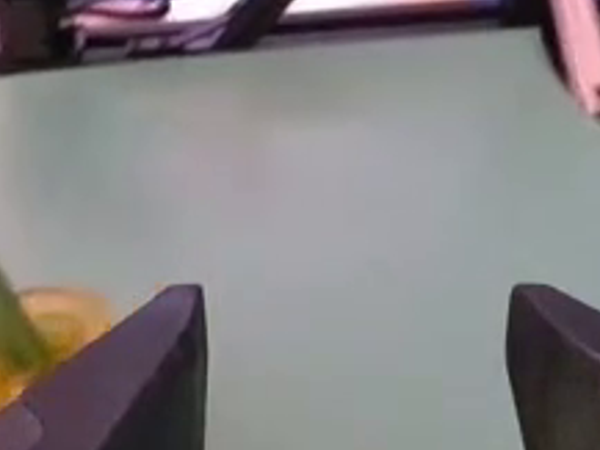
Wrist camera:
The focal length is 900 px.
Pixel (73, 247) lies at roughly 45.2 cm from the camera.
The z-distance from the camera to pixel (363, 216) is 47.2 cm.
Pixel (360, 260) appears at a camera distance of 44.1 cm.
Comparing how far pixel (15, 219) and pixel (217, 15) are from the camera, the nearer is pixel (15, 219).
Measured from the camera, pixel (479, 280) is 42.6 cm away.
Relative to the camera, pixel (167, 222) sits at a depth of 47.2 cm.
The 3D distance between pixel (73, 247) and pixel (479, 280) comes to 20.1 cm.
Measured in 3D, the distance from pixel (15, 219) to pixel (363, 216) is 18.6 cm.
